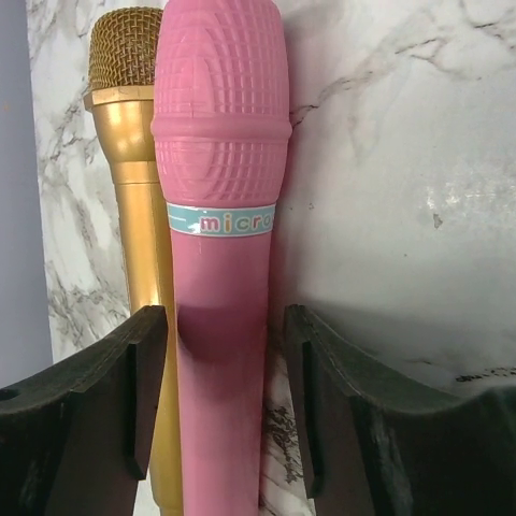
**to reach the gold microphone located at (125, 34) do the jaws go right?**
Nope

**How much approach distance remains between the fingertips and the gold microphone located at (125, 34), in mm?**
73 millimeters

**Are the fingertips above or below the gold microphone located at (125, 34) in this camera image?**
Below

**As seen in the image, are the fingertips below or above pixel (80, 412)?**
Above

